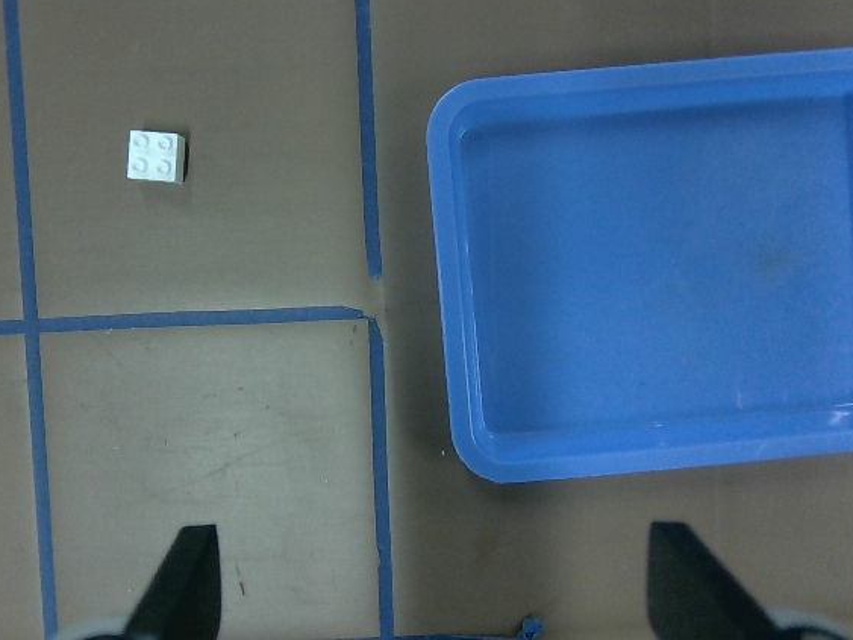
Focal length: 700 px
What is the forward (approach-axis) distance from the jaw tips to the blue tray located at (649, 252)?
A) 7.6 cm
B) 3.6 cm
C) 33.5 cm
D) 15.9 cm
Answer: C
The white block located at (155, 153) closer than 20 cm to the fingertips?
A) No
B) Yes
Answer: A
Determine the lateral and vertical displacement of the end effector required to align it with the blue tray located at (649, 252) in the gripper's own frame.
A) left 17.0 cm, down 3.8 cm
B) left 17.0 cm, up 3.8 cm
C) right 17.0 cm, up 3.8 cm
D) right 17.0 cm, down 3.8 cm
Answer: C
